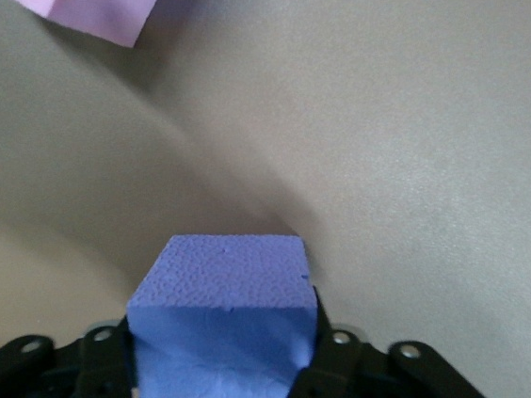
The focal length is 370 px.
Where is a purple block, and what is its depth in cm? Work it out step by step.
Location: (221, 313)
Edge pixels: (128, 316), (315, 316)
Span in pixels = 315 - 128 = 187 px
Real span ~ 5.8 cm
Depth = focal length * real span / span in pixels = 370 * 5.8 / 187 = 11.5 cm
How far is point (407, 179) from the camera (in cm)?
15.7
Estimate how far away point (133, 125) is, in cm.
15.9
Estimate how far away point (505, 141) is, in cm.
15.1
